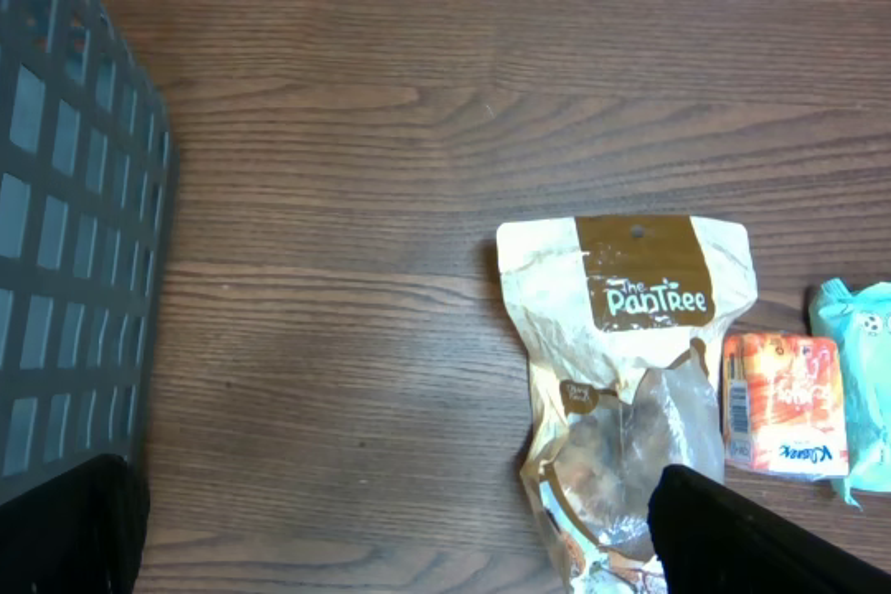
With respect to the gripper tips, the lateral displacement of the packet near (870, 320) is 26.8 centimetres to the right.
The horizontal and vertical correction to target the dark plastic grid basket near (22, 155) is 12.2 centimetres to the left and 3.7 centimetres up.
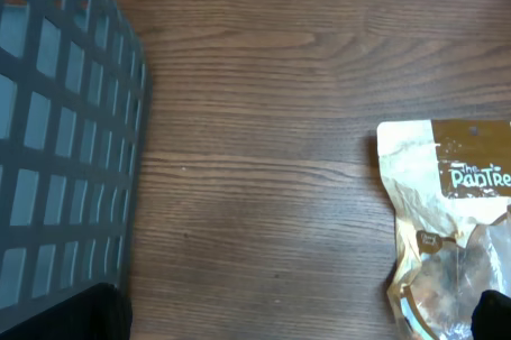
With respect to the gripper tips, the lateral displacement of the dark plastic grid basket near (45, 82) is 12.2 centimetres to the left.
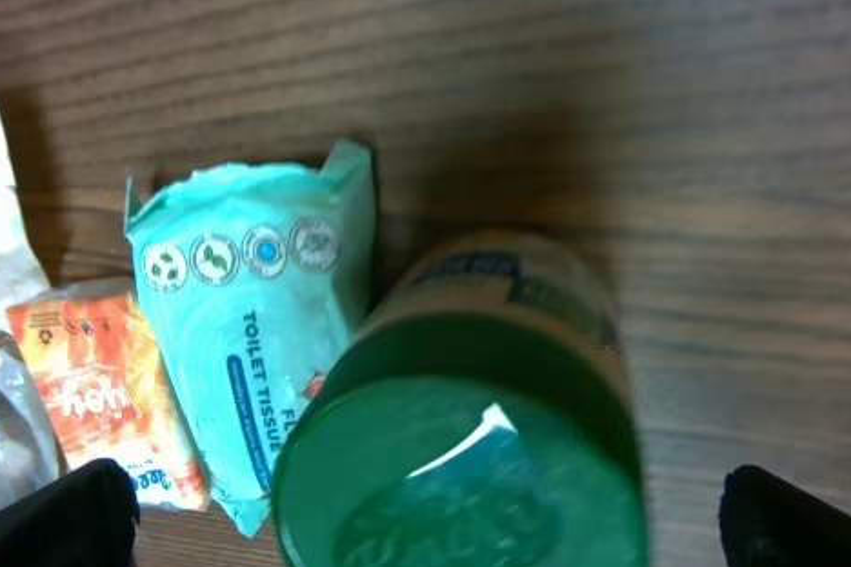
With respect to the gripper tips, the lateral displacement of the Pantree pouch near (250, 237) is 5.1 centimetres to the left.
